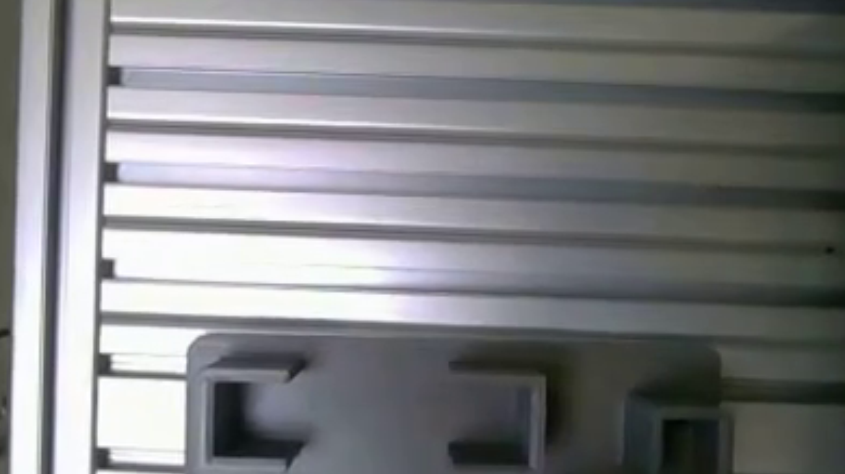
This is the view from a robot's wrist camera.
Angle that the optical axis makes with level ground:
87°
